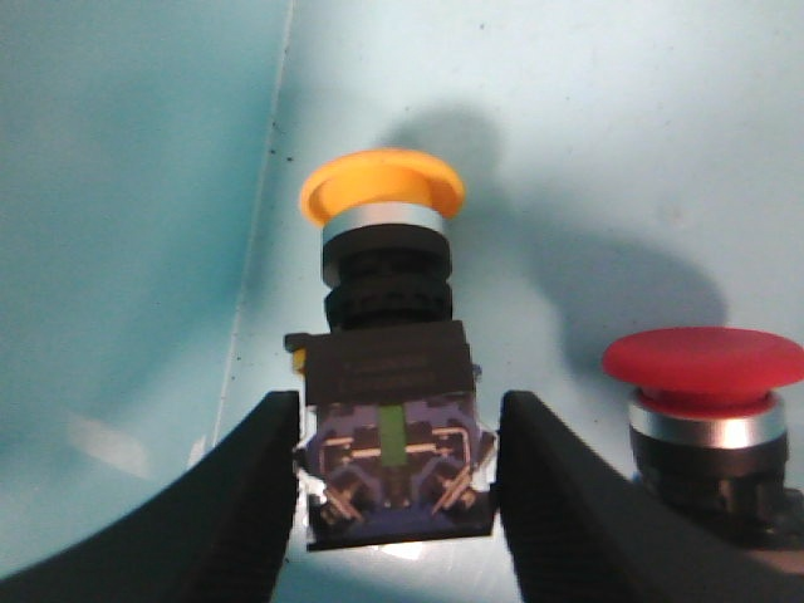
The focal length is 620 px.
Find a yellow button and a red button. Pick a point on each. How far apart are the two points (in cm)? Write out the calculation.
Yellow button: at (377, 179), depth ≈ 14.6 cm
Red button: at (704, 364), depth ≈ 11.4 cm
Gap across the image ≈ 7.3 cm
Depth gap = 14.6 − 11.4 = 3.2 cm
Straight-line distance = √(gap across the image² + depth gap²) = √(7.3² + 3.2²) = 8.0 cm
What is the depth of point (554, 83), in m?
0.162
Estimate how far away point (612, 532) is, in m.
0.071
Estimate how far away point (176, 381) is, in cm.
16.8
